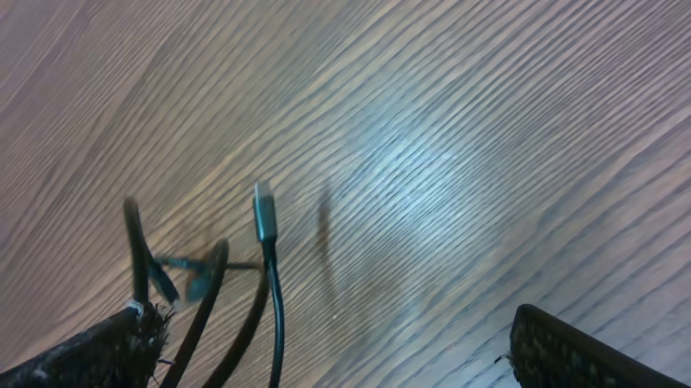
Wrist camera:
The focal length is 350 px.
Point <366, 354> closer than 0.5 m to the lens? yes
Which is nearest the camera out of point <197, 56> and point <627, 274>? point <627, 274>
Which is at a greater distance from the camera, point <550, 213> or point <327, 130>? point <327, 130>
